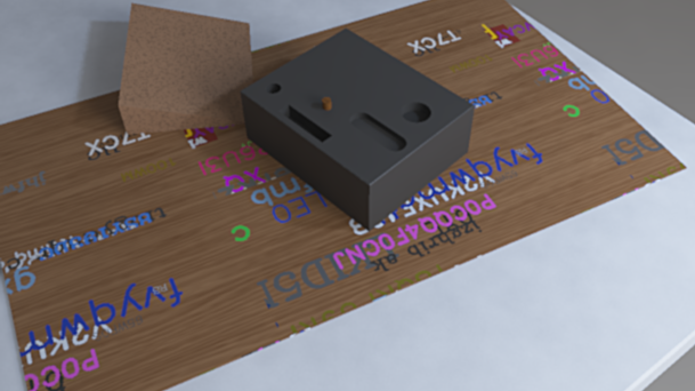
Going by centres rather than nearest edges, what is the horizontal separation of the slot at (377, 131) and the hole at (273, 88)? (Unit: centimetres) 9.2
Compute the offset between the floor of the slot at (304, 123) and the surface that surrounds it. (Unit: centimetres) 1.2
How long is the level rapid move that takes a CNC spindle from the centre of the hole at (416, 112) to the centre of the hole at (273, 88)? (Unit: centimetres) 11.1
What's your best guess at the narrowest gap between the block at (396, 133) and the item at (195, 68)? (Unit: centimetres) 0.9
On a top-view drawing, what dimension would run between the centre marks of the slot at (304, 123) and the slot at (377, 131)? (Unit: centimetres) 5.4
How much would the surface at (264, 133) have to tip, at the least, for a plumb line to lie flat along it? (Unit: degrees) 0
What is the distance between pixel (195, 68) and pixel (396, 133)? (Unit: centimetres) 20.7
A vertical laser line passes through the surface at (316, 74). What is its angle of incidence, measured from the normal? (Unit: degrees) 0
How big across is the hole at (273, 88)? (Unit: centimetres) 1.2
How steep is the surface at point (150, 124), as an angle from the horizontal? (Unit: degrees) 90
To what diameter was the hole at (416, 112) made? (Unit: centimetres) 2.3
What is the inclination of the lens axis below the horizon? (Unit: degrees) 49
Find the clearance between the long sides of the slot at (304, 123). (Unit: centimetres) 1.0
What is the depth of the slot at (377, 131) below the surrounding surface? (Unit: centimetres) 0.6
